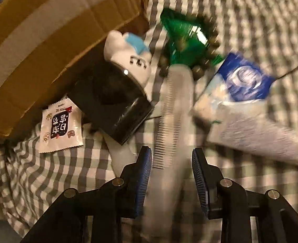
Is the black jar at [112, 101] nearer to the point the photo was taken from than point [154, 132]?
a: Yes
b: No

a

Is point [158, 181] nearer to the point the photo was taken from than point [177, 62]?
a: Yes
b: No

a

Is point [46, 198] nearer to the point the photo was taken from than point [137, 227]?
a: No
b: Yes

a

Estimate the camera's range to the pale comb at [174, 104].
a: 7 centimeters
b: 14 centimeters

b

